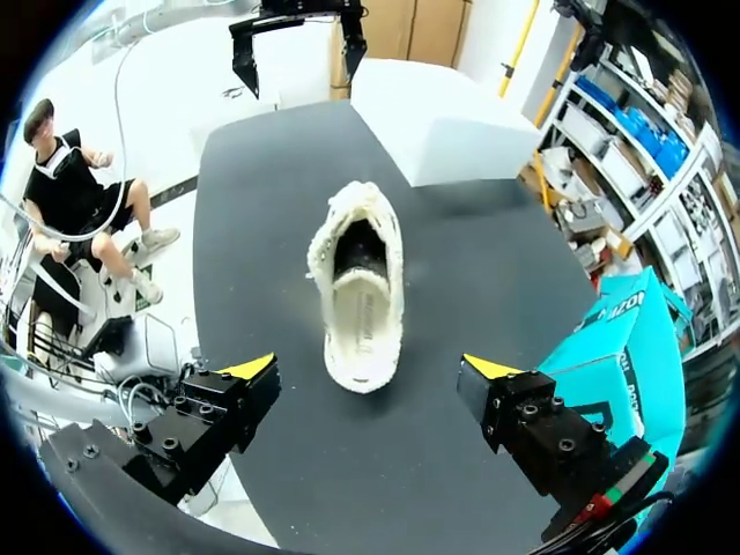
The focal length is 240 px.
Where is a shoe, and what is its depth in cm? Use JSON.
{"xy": [360, 288], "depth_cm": 23.5}
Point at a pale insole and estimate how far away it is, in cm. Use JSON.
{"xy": [360, 318], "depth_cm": 24.7}
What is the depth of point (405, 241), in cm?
34.7
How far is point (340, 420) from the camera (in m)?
0.23
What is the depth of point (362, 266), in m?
0.23
